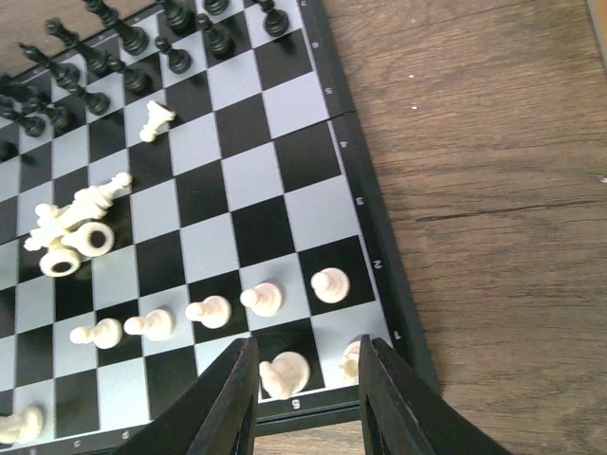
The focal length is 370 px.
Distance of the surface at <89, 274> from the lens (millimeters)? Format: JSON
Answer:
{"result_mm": 219}
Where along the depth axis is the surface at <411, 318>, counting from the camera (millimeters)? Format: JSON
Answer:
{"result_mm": 159}
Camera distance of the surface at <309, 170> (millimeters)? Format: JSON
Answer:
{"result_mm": 190}
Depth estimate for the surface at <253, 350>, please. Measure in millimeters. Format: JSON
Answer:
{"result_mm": 94}
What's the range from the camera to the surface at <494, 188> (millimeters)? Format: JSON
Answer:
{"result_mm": 175}
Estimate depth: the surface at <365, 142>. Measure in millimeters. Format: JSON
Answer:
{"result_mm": 187}
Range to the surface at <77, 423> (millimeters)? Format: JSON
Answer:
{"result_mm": 199}
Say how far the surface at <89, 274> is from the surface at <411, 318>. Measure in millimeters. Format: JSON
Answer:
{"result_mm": 184}
